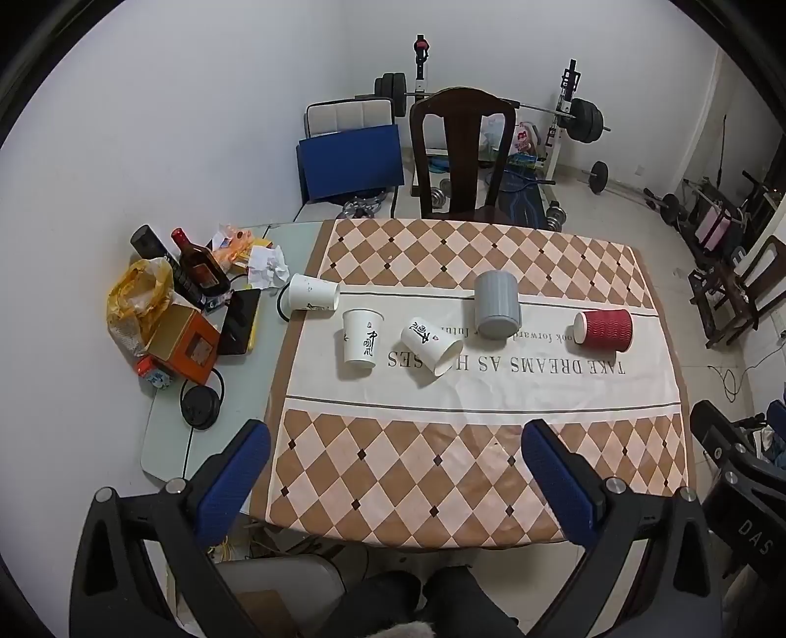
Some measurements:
[request] one word, left or right: which side of the dark bottle is the red ribbed cup at <603, 330> on in the picture?
[reply] Right
[request] Where is the orange box at <184, 343> relative to the white paper cup at <363, 338> in the image, left or right?
[reply] Left
[request] Is the phone positioned on the right or on the left of the grey mug, as seen in the image?
[reply] Left
